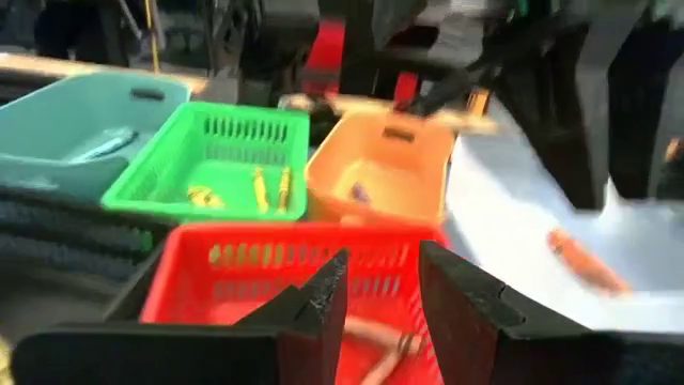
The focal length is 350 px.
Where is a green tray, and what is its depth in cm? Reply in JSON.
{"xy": [217, 139], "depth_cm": 32.1}
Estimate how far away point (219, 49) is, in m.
0.352
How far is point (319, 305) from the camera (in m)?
0.065
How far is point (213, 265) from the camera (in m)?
0.193
